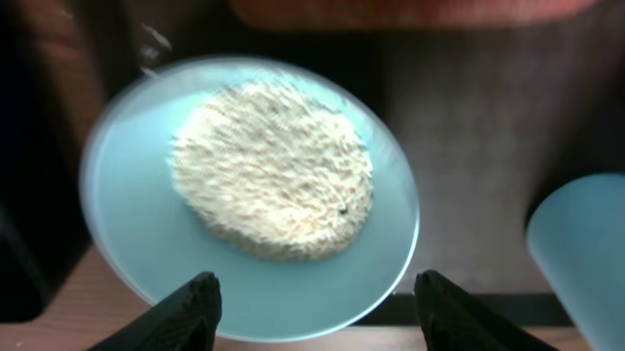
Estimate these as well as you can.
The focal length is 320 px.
<question>To put the bowl @ (294,301) at the small light blue cup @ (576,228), which way in the frame must it move? Answer with up or down.</question>
<answer>Up.</answer>
<question>Compared with the small light blue cup, is the bowl @ (294,301) on the right or the left in the picture?</question>
<answer>Left.</answer>
<question>Would the fingertips end up short of the bowl @ (294,301) if the gripper moved forward exactly 8 centimetres?</question>
<answer>No.</answer>
